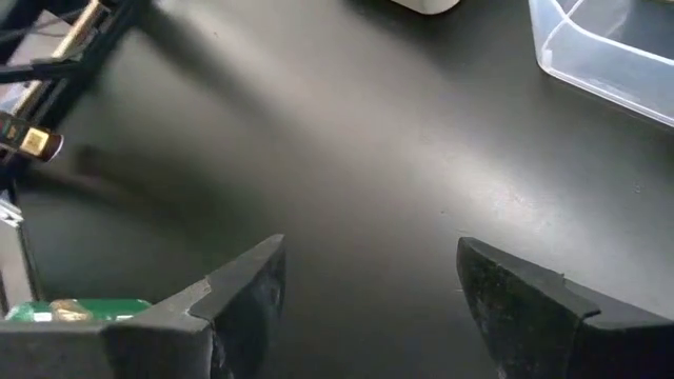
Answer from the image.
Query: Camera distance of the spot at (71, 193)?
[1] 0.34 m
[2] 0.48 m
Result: 2
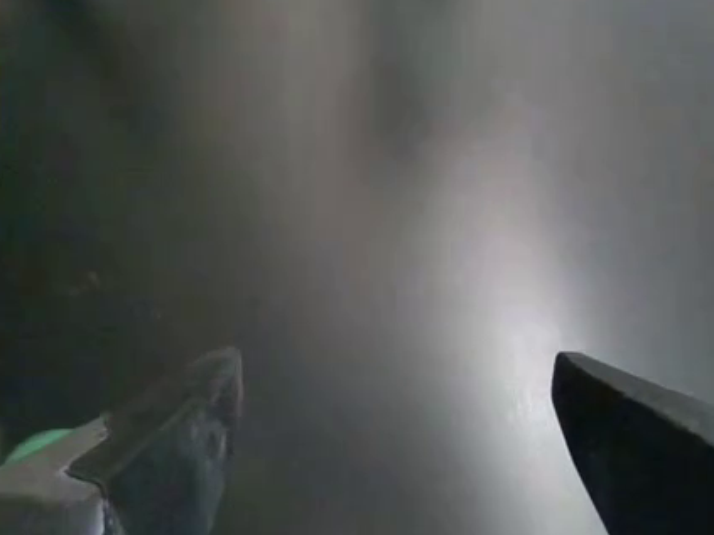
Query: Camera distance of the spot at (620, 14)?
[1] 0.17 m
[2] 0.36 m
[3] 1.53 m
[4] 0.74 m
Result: 2
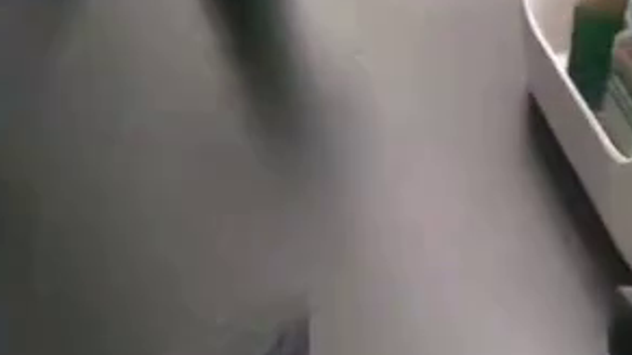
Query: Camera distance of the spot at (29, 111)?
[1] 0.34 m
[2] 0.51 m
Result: 2
